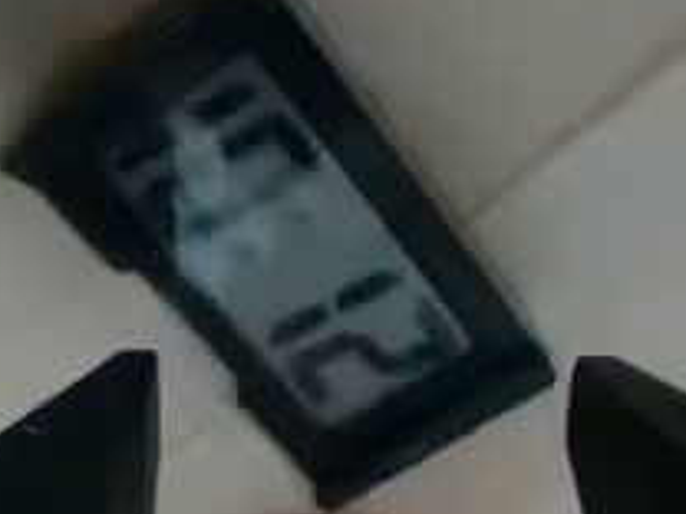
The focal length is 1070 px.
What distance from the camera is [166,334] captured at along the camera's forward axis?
0.141 m

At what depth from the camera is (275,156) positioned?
11.7cm

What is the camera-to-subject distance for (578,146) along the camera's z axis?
135 millimetres

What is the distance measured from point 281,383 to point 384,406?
13 mm

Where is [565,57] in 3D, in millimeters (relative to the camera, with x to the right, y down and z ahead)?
(26, -24, 130)

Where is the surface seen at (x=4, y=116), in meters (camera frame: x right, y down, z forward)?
(-0.041, -0.017, 0.125)

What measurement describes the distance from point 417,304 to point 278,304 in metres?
0.016

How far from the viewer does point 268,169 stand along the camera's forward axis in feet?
0.385

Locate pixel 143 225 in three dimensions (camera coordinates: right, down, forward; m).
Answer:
(-0.023, -0.004, 0.119)

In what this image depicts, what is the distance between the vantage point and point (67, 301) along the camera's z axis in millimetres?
137

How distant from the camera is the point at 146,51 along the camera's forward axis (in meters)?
0.114

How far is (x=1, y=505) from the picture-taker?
2.78 inches

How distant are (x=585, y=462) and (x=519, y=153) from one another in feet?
0.147

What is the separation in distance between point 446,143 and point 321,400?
3.5 centimetres

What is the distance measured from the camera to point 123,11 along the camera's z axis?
0.121 m

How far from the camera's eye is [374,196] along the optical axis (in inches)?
4.78

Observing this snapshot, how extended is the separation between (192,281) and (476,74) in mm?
42

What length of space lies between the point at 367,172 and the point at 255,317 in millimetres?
21
